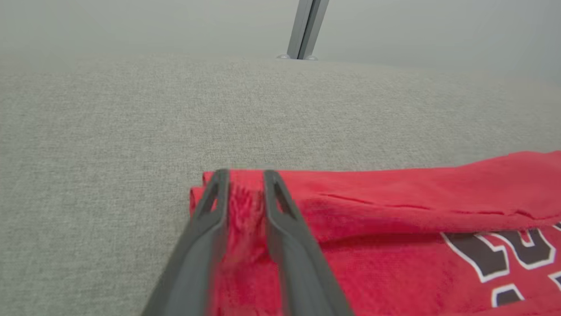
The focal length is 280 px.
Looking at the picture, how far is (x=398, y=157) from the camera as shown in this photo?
0.731ft

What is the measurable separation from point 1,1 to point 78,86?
1.440 feet

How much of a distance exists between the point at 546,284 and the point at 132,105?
11.68 inches

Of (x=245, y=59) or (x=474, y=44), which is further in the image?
(x=474, y=44)

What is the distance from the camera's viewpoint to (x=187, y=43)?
56.4cm

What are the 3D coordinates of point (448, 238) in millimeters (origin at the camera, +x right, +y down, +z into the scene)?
(98, 47, 168)

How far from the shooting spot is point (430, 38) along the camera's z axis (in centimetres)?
69.4

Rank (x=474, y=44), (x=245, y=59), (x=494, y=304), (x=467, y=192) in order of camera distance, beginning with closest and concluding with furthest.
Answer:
(x=494, y=304)
(x=467, y=192)
(x=245, y=59)
(x=474, y=44)

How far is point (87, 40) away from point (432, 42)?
2.558 feet

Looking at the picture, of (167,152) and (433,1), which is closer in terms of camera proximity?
(167,152)

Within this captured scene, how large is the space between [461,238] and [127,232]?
7.45 inches

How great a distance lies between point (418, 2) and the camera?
622 mm

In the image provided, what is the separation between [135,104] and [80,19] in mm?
433

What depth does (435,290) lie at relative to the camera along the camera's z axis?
144mm

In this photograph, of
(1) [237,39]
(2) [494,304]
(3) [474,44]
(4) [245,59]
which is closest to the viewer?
(2) [494,304]

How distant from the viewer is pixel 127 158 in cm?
17.0

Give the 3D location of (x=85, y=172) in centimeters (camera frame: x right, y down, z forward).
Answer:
(-11.9, 0.9, 15.7)

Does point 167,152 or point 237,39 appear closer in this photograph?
point 167,152

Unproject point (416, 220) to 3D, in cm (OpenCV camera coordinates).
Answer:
(7.4, 3.4, 15.7)

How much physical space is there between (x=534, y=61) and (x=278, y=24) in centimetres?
75.3

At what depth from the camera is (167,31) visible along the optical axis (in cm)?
53.6

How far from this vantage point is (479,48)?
0.745 m

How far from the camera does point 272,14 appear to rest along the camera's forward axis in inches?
22.28
